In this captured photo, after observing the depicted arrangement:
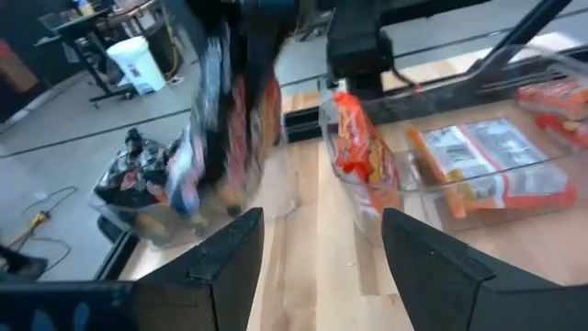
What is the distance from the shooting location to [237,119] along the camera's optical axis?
18.9 centimetres

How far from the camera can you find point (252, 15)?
163mm

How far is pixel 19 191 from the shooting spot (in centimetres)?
262.5

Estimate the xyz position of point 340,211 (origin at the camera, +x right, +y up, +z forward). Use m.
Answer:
(0.054, -0.053, 0.369)

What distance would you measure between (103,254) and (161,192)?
169.9 centimetres

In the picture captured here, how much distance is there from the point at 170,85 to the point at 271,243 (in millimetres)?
3786

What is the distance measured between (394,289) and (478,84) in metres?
0.321

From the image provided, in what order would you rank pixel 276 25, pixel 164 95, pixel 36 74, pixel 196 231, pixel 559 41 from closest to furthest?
pixel 276 25 → pixel 196 231 → pixel 559 41 → pixel 164 95 → pixel 36 74

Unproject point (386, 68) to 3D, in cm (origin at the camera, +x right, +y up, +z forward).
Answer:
(12.9, 14.4, 42.8)

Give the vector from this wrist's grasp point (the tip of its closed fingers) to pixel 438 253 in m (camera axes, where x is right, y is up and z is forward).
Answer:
(0.024, -0.001, -0.039)

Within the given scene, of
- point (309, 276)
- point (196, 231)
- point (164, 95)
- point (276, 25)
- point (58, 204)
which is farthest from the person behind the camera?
point (164, 95)

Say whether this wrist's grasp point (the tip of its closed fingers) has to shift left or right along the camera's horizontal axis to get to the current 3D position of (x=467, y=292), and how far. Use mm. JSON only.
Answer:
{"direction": "right", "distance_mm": 25}

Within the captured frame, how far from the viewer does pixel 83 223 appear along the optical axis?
1984 millimetres

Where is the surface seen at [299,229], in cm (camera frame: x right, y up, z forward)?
(0.4, -7.5, 36.5)

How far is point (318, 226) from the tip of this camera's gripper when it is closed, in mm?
257

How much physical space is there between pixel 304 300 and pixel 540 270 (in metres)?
0.212

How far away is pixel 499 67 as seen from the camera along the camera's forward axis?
40.1 centimetres

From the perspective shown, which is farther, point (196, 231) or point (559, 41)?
point (559, 41)

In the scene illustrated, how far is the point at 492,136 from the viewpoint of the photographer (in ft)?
1.103

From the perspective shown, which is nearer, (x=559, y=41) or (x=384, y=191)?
(x=384, y=191)

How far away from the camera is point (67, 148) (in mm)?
3072

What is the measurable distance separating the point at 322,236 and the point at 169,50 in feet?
13.391

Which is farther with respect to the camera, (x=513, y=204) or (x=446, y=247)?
(x=513, y=204)

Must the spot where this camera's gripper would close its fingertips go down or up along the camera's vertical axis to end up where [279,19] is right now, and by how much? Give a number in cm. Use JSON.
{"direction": "up", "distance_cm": 10.1}

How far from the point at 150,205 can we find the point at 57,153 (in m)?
3.564

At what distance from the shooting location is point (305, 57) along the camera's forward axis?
10.087 ft

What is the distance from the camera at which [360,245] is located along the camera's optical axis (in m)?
0.325
